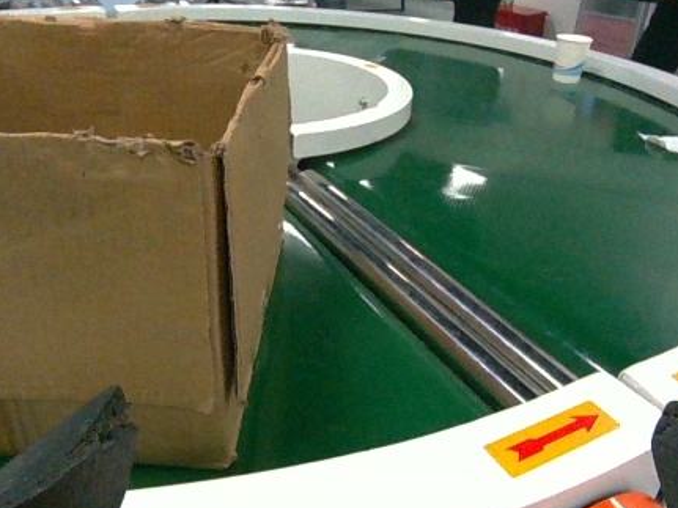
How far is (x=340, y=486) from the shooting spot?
0.961ft

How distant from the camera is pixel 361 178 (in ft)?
2.639

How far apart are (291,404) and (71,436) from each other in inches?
13.83

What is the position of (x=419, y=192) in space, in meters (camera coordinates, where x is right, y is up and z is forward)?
(0.097, 0.075, 0.774)

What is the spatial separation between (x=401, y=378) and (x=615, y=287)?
10.18 inches

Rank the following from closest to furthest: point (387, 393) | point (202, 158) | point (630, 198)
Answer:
point (202, 158), point (387, 393), point (630, 198)

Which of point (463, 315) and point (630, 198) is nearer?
point (463, 315)

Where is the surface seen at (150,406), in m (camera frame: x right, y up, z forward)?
(-0.100, -0.081, 0.331)

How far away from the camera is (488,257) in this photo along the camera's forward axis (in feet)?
2.077

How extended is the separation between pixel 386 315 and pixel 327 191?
25.8 cm

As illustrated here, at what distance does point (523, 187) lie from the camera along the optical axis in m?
0.799

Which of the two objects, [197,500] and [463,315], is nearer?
[197,500]

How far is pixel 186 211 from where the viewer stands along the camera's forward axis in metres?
0.274

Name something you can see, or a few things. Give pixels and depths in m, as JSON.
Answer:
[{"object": "paper cup", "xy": [571, 55], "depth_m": 1.216}]

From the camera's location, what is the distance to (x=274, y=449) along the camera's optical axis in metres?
0.384

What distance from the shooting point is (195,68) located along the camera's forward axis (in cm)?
55.3

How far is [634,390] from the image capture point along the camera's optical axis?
1.240 ft

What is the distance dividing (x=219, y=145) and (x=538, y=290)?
39.2 cm
